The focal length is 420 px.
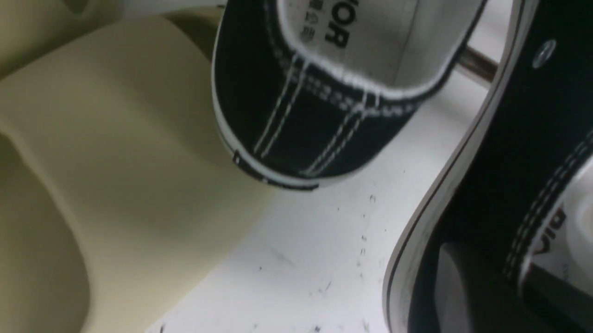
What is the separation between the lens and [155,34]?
180 millimetres

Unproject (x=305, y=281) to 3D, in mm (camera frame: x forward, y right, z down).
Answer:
(233, 6, 62)

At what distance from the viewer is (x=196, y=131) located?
0.558 ft

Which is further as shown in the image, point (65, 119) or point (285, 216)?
point (285, 216)

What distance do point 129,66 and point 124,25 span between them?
2.6 cm

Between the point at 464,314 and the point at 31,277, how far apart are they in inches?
7.18

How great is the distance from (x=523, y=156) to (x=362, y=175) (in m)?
0.153

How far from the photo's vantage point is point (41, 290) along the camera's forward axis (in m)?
0.185

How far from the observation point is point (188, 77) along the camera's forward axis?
17.7 centimetres

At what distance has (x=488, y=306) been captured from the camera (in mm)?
81

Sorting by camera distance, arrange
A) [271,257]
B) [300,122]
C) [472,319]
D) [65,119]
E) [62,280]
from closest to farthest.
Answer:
[472,319], [300,122], [65,119], [62,280], [271,257]

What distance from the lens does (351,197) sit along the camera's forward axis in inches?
9.73

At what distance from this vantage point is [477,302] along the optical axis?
82 millimetres

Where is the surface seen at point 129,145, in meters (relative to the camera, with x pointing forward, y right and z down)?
(0.155, -0.061, -0.009)

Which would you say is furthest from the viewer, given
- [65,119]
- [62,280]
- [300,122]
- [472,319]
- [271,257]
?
[271,257]

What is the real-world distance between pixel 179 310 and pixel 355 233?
104 mm

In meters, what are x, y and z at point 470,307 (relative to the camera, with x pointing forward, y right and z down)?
(0.081, 0.034, 0.026)

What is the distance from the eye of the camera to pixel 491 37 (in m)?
0.276

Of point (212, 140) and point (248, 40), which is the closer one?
point (248, 40)

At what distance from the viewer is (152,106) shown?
16.4 centimetres

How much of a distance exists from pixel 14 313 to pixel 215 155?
0.112m

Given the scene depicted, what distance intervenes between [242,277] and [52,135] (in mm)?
122

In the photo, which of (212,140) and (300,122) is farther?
(212,140)
